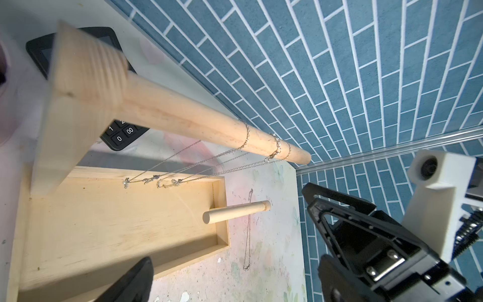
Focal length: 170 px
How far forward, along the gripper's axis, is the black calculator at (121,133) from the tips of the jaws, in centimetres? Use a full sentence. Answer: To be level with the black calculator at (121,133), the gripper must still advance 20.1 cm.
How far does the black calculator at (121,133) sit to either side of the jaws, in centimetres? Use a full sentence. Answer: To be in line with the black calculator at (121,133), the fingertips should slide 18.4 cm left.
